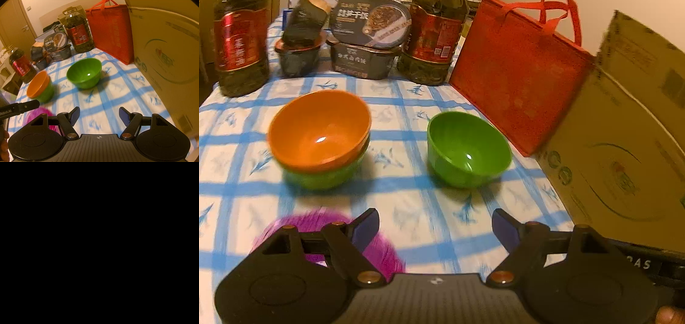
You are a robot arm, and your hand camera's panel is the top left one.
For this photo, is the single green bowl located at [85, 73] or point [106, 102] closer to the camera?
Point [106, 102].
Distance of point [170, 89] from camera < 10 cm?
Nope.
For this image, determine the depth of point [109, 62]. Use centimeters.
46.9 cm.
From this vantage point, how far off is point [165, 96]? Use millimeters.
239 mm.
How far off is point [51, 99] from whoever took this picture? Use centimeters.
40.4 cm.
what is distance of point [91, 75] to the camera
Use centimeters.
42.8 cm.
